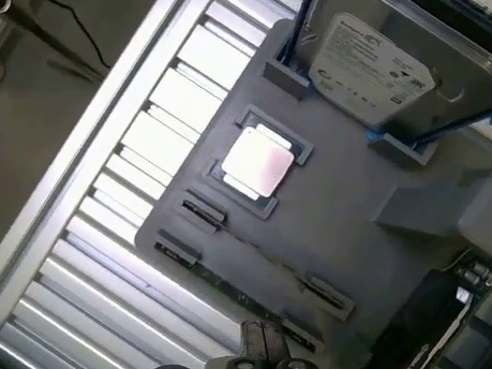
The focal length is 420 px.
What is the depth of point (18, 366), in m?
0.333
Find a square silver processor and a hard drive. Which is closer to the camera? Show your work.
Square silver processor: pixel (259, 159), depth ≈ 30.2 cm
Hard drive: pixel (417, 60), depth ≈ 19.4 cm
Compare the depths: 19.4 < 30.2
Closer to the camera: hard drive
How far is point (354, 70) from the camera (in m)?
0.240
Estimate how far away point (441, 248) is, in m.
0.312
